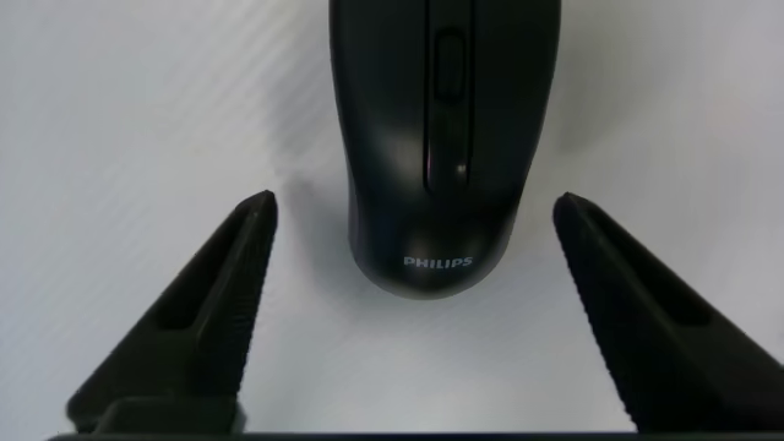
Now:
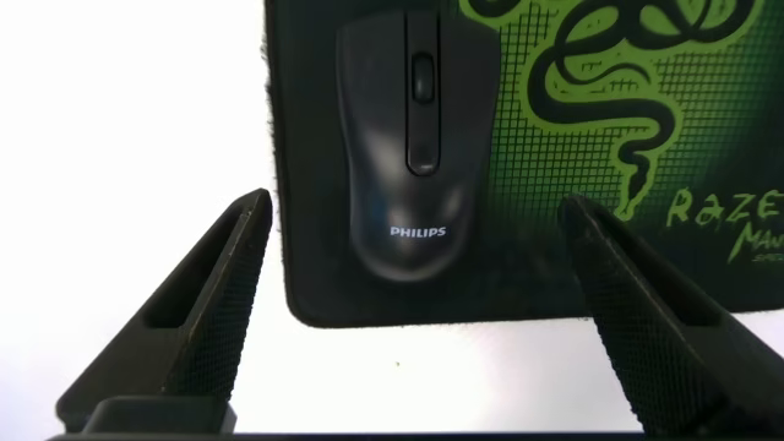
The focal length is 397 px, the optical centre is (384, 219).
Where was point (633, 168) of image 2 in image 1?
out of view
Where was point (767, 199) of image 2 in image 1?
out of view
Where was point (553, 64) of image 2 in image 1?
out of view
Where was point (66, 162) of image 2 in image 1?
[673, 146]
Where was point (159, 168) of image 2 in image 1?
[767, 162]
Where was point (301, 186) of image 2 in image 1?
out of view
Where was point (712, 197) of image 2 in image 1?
out of view
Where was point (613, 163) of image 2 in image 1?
out of view
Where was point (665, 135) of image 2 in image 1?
out of view
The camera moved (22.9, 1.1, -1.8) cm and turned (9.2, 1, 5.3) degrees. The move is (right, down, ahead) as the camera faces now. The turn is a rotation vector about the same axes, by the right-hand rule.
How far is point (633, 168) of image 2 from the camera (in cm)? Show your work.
In image 1: out of view, so can't triangulate
Depth by eye ≈ 17.9 cm
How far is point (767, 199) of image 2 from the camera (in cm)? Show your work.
In image 1: out of view, so can't triangulate
Depth by eye ≈ 19.0 cm
